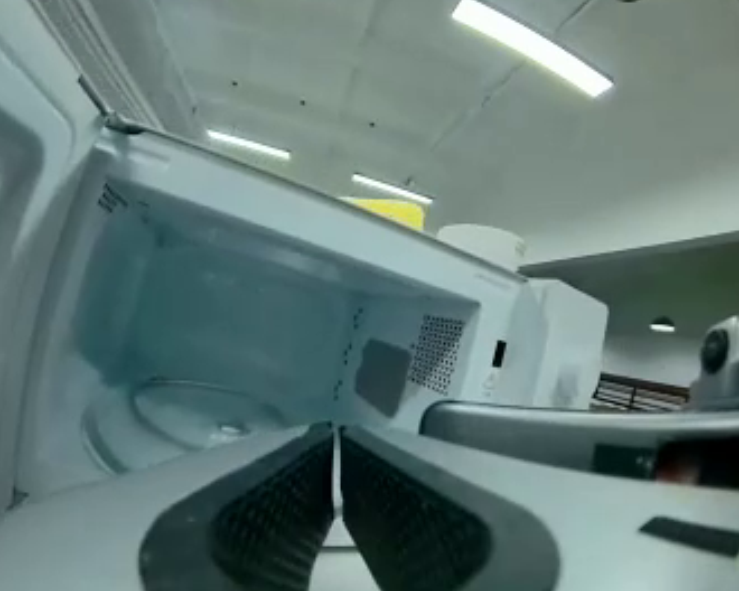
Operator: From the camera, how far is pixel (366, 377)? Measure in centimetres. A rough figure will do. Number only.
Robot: 41
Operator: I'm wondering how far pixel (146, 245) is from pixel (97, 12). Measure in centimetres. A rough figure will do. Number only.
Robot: 386
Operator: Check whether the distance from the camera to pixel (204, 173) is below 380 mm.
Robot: yes
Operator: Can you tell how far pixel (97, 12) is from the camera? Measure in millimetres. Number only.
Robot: 1945
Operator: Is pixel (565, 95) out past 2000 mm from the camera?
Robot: yes
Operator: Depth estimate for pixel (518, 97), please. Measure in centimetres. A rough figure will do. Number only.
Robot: 311
